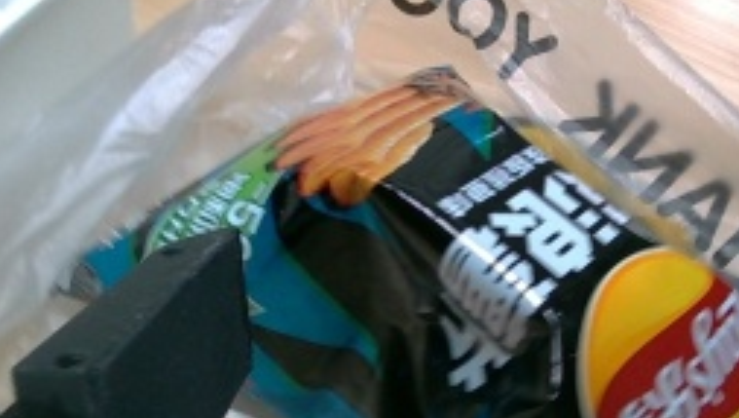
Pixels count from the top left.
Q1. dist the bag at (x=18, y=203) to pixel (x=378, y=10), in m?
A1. 0.16 meters

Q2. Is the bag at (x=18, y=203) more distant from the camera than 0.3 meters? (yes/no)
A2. no

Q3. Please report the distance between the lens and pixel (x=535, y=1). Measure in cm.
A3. 26 centimeters

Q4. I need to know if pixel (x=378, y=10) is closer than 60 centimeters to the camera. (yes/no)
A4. yes

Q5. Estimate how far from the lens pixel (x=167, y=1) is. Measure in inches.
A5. 12 inches

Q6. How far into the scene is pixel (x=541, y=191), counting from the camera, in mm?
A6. 144 millimeters

